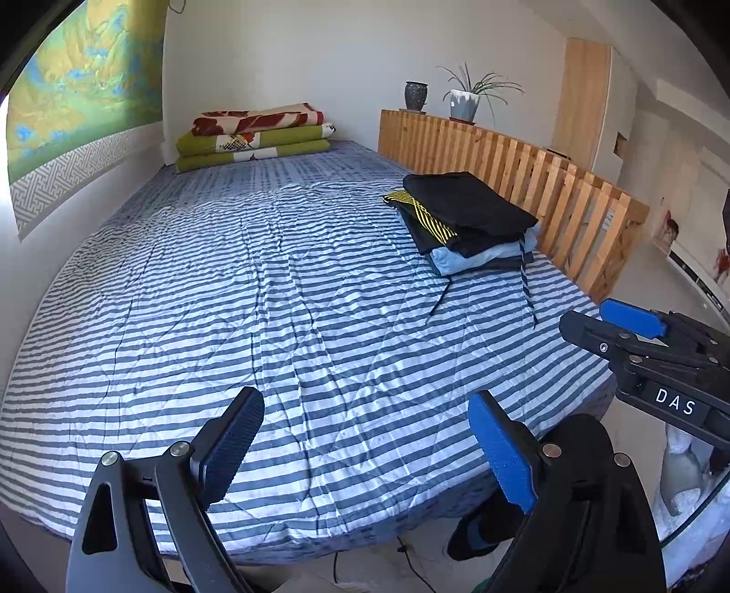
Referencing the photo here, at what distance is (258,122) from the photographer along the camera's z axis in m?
1.246

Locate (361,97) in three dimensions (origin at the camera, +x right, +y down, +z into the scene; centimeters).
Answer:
(-3.1, -155.0, 161.6)

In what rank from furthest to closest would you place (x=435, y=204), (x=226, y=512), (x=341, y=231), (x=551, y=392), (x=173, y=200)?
(x=173, y=200)
(x=341, y=231)
(x=435, y=204)
(x=551, y=392)
(x=226, y=512)

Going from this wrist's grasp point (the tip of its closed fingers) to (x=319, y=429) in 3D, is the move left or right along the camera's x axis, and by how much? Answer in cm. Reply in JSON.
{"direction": "left", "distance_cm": 6.1}

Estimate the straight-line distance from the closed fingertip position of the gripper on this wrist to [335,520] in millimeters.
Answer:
242

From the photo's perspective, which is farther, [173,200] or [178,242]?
[173,200]

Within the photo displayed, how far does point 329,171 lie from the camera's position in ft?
3.850

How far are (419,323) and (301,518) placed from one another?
370mm

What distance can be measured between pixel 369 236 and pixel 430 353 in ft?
1.259

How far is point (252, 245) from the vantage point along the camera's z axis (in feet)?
2.137

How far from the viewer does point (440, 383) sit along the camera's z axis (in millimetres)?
409

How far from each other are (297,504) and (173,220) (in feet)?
3.103

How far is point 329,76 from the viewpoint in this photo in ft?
4.778

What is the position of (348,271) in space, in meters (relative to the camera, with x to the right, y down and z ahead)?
(-0.036, -0.082, 0.593)

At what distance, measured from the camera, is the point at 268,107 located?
1.516 m

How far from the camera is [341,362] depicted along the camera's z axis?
0.425 m

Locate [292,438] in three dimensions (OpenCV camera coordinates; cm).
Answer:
(-9.5, 16.8, 32.9)

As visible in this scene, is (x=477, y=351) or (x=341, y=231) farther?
(x=341, y=231)

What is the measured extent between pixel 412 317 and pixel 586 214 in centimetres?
60.6

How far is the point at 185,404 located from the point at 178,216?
30.28 inches

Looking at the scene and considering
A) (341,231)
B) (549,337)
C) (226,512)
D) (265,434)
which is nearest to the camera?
(226,512)

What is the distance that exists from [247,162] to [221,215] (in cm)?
77.8

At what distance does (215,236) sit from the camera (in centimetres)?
68.4

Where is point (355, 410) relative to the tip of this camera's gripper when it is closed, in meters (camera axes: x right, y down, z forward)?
(-0.013, 0.103, 0.237)

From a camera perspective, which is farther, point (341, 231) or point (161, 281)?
point (341, 231)

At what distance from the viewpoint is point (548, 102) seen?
5.152 ft

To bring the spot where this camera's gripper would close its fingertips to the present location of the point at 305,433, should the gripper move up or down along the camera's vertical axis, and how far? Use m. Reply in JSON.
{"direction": "down", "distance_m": 0.127}
